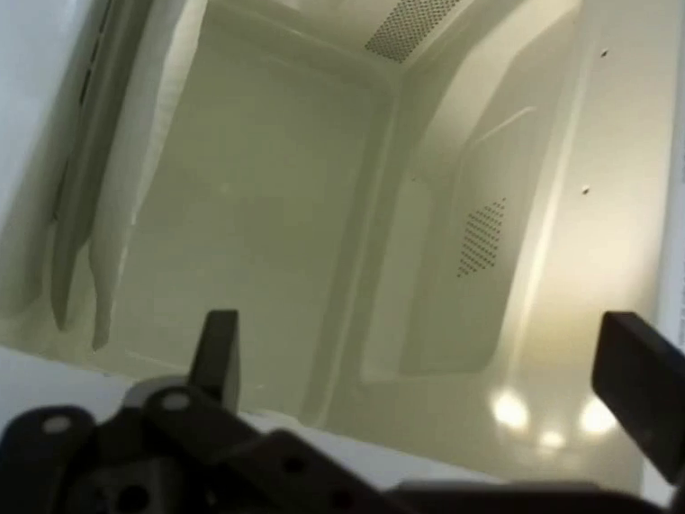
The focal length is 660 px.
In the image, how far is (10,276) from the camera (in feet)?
0.57

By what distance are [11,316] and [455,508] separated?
0.455 feet

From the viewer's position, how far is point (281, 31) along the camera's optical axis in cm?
53.4

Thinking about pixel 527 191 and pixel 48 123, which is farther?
pixel 527 191

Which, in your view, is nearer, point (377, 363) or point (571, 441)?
point (571, 441)

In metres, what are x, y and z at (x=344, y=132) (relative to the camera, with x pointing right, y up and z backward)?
(0.001, 0.104, -0.550)

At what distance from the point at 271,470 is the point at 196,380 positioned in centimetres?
3.7

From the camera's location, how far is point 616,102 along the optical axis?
0.28 meters

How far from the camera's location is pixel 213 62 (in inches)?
20.64

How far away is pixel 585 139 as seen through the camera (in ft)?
0.96

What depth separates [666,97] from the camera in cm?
25.0

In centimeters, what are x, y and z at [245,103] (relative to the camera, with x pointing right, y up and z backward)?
(-7.9, 12.4, -52.8)

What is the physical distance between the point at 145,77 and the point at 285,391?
340 millimetres

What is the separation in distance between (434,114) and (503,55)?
0.06 m

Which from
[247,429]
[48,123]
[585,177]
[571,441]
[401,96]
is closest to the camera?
[247,429]

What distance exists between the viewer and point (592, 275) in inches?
10.11

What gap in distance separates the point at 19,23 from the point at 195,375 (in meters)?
0.11

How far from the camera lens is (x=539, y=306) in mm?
281

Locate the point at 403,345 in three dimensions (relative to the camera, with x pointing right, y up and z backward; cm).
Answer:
(4.0, -5.8, -44.1)

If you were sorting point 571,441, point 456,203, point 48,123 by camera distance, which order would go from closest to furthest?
1. point 48,123
2. point 571,441
3. point 456,203

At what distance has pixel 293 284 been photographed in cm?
51.2

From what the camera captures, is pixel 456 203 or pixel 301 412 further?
pixel 301 412

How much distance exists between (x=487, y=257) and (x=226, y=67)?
27.6 centimetres
